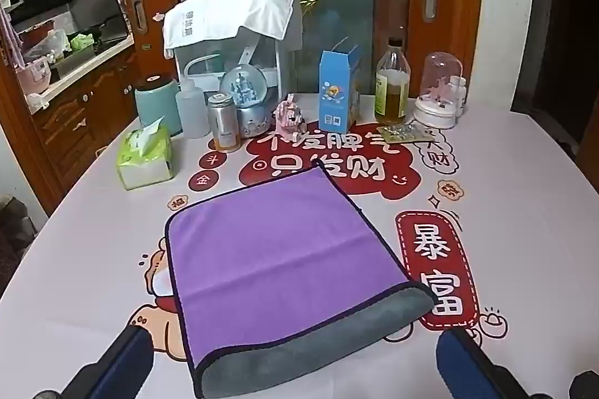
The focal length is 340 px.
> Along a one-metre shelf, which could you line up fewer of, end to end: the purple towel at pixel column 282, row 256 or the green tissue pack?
The purple towel
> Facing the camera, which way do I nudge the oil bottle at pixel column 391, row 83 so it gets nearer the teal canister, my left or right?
Right
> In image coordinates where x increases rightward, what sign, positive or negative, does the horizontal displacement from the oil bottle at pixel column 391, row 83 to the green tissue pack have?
Negative
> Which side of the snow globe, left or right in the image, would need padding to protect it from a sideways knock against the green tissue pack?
Left
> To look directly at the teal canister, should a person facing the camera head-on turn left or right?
Right
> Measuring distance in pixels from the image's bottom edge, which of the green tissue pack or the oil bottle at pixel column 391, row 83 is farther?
The oil bottle
